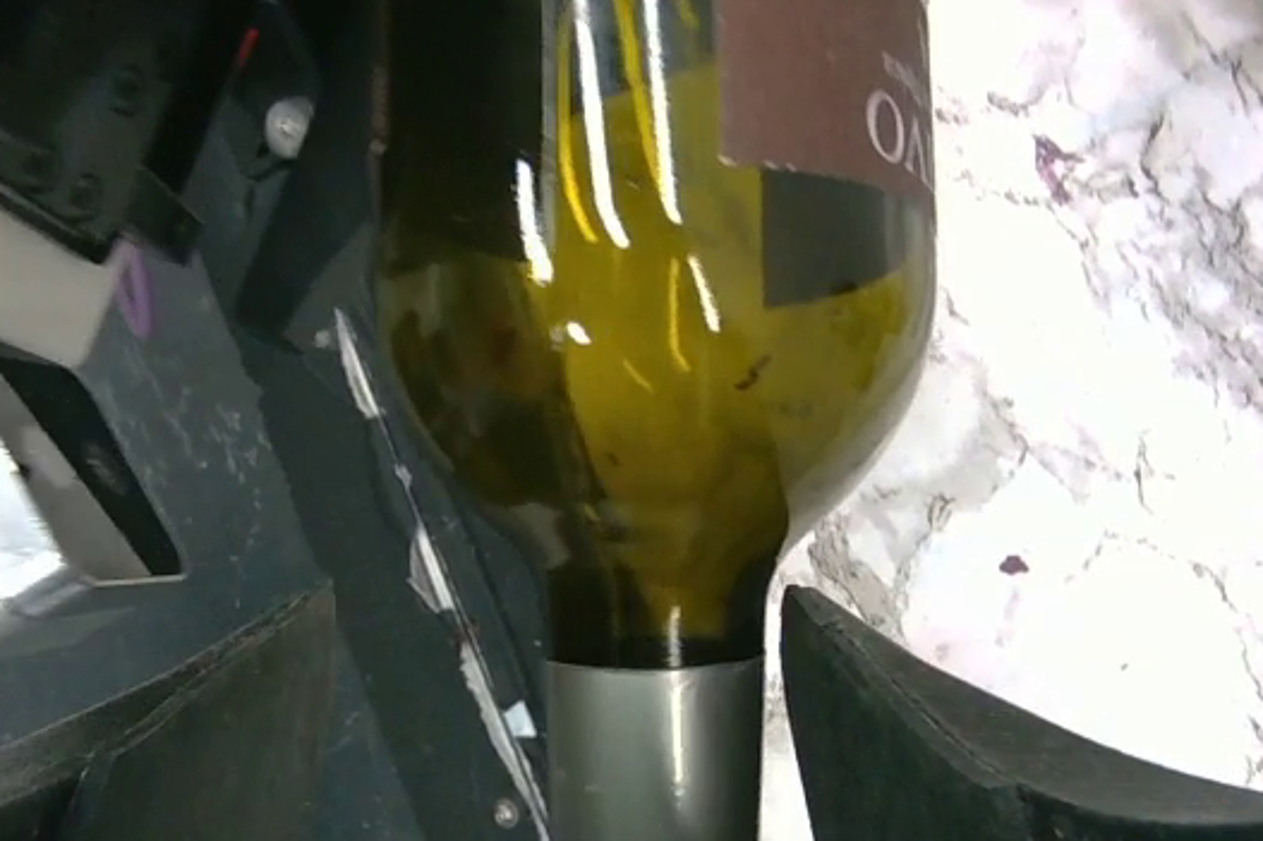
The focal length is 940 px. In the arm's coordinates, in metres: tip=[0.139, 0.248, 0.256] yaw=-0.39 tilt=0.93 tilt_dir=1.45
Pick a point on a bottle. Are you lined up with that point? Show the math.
Bottle: pixel (657, 262)
Where the gripper would land, going straight down: (788, 542)
Error right in the picture ≈ 0.032 m, ignoring height (the point only appears left of the landing spot because of the viewpoint)
Error up in the picture ≈ 0.041 m
Picture right, in the arm's axes = (cos(yaw), sin(yaw)) = (cos(-0.39), sin(-0.39)) = (0.925, -0.380)
Picture up, in the arm's axes = (-sin(yaw), cos(yaw)) = (0.380, 0.925)
Move = error right × picture right + error up × picture up = 0.032 × (0.925, -0.380) + 0.041 × (0.380, 0.925) = (0.045, 0.026) m
New position = tip + move = (0.139, 0.248) + (0.045, 0.026) = (0.184, 0.274) m
Length of the move = √(0.045² + 0.026²) = 0.052 m
Lined up (within 0.02 m)? 0.052 ≥ 0.02, so no
